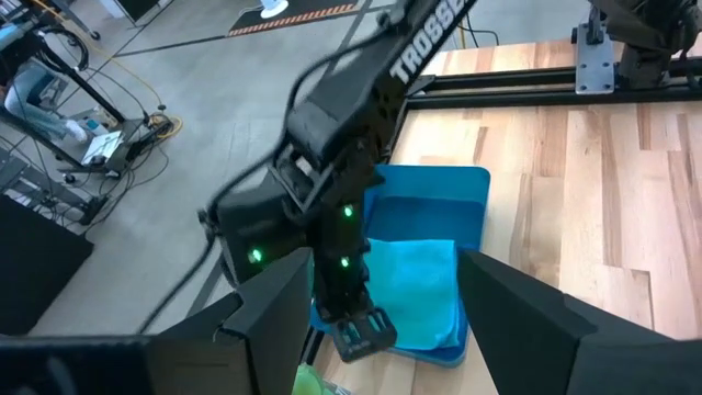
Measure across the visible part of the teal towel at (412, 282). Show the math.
True size ~ 14.1 cm
Endpoints: (410, 241), (417, 349)
Size in pixels = sqrt((417 - 410)**2 + (349 - 241)**2) = 108 px
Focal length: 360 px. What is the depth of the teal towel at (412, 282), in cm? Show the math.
Distance from the camera = focal length * true size / size in pixels = 360 * 14.1 / 108 = 47.0 cm
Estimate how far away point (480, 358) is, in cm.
39.9
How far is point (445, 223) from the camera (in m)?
0.52
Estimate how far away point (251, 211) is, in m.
0.27
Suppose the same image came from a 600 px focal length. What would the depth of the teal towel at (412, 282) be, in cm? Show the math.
Distance from the camera = focal length * true size / size in pixels = 600 * 14.1 / 108 = 78.3 cm
